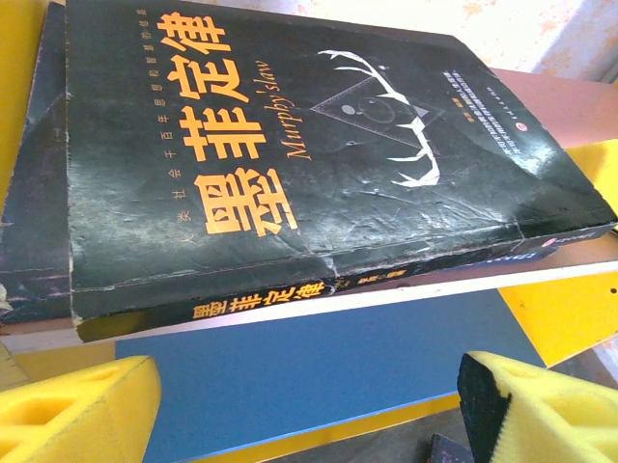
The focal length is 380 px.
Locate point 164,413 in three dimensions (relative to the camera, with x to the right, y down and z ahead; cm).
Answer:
(-12.1, 15.7, 32.8)

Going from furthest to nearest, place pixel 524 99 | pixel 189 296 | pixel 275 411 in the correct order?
pixel 275 411
pixel 524 99
pixel 189 296

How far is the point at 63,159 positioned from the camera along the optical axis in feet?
0.390

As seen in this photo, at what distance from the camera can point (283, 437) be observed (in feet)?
1.131

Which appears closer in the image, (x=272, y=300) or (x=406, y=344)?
(x=272, y=300)

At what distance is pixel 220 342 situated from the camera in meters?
0.381

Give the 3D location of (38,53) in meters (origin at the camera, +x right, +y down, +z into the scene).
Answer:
(-0.103, -0.069, 0.145)

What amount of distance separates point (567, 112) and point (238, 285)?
335 millimetres

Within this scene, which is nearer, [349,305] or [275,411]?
[349,305]

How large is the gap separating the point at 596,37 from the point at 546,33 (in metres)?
0.103

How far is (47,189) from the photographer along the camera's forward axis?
0.364 feet

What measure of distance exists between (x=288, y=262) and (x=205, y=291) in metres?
0.025

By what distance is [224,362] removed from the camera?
370 mm

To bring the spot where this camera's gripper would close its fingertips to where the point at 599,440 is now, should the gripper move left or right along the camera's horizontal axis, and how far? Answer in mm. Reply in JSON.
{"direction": "right", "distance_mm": 43}

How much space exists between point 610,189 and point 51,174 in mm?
242

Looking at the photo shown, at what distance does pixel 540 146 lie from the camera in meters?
0.182

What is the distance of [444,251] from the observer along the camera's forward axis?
0.129m

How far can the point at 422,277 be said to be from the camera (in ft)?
0.493

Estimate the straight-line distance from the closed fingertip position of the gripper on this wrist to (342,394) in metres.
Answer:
0.317

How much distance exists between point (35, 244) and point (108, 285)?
0.079 feet

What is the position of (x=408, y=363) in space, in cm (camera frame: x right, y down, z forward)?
(11.7, 14.6, 42.3)

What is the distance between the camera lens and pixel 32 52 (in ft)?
0.470

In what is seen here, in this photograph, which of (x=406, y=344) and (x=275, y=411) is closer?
(x=275, y=411)

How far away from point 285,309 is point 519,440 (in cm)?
7.6

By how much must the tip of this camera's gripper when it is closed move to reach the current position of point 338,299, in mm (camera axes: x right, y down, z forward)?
(11, -11, 42)

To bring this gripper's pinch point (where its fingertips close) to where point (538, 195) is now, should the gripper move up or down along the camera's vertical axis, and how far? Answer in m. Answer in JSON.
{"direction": "up", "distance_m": 0.050}

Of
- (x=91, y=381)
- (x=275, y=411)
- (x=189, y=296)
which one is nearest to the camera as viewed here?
(x=91, y=381)
